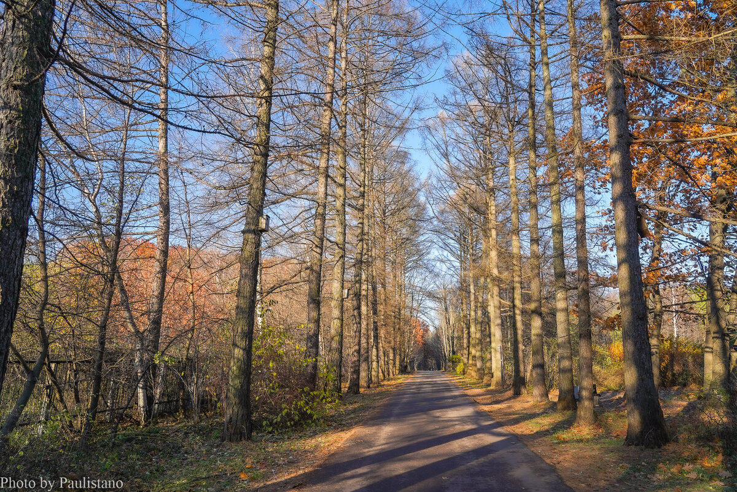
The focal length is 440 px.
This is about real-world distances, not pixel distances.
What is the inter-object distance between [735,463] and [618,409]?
699cm

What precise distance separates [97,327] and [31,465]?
2958 millimetres

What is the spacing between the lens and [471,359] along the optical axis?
36.2 m

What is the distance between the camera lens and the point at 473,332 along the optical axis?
3148 cm

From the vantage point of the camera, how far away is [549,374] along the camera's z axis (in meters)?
22.0

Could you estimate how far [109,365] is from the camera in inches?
323

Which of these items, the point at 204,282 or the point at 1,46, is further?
the point at 204,282

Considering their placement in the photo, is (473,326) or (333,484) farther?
(473,326)

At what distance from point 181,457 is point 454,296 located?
3767 cm

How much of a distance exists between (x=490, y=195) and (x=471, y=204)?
2.93m

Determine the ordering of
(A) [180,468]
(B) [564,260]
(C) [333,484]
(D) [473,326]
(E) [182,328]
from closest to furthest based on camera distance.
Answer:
(C) [333,484], (A) [180,468], (E) [182,328], (B) [564,260], (D) [473,326]

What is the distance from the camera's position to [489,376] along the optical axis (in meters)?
26.8

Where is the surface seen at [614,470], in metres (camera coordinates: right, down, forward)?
(3.58, 3.27, 6.44)

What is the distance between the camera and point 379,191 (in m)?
24.5

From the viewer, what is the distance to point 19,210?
3.85 m

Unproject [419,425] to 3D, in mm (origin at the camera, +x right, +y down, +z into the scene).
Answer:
(1184, 4203, 10344)

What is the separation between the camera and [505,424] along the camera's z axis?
10844 millimetres

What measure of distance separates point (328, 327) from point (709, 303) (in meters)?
21.5

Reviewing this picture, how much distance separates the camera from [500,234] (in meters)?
21.5

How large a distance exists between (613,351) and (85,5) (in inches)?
1120

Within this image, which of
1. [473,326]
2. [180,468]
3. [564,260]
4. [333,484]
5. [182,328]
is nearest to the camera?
[333,484]

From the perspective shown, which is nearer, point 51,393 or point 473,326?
point 51,393

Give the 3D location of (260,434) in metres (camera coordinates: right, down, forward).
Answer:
(-2.26, 3.94, 9.24)
